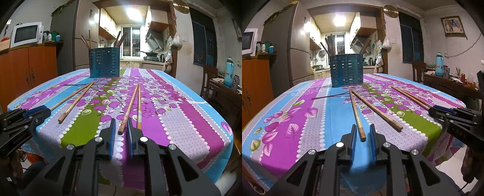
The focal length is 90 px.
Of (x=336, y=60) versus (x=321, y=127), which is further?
(x=336, y=60)

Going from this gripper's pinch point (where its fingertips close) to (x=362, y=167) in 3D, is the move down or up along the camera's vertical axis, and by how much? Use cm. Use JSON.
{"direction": "down", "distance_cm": 3.1}

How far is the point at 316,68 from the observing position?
8.720ft

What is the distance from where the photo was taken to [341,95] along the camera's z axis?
28.0 cm

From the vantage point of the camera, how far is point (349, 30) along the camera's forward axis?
108.31 inches

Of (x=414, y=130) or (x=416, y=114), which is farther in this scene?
(x=416, y=114)

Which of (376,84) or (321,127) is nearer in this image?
(321,127)

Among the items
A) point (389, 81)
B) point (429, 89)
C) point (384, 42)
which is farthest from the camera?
point (384, 42)

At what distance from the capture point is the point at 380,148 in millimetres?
74

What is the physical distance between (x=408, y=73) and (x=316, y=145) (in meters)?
2.054

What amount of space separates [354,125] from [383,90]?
220 millimetres

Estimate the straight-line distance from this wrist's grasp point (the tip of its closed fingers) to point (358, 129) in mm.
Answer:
9

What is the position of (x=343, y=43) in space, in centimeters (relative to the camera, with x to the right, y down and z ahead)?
(-76.9, -238.4, 315.9)

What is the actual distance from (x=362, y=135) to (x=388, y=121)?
5.6 centimetres

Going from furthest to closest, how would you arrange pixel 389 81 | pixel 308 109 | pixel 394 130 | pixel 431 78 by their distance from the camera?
pixel 431 78
pixel 389 81
pixel 308 109
pixel 394 130

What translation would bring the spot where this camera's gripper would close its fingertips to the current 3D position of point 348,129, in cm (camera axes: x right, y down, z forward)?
(-2.1, 0.6, 0.6)

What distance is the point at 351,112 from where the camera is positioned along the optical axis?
0.187 meters

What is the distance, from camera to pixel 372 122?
152mm

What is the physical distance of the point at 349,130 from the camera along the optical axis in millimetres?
135

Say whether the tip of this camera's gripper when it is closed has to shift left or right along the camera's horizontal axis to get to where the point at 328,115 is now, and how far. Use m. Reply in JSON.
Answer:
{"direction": "left", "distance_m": 0.066}

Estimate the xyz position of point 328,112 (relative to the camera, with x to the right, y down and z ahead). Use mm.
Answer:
(-72, 20, 187)

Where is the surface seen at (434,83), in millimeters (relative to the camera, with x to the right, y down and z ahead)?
(883, -246, 887)

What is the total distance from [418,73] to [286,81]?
2.323 m

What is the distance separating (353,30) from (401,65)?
1.746 metres

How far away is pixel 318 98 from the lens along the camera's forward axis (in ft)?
0.892

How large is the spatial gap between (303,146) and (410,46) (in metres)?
2.307

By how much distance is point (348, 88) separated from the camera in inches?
14.50
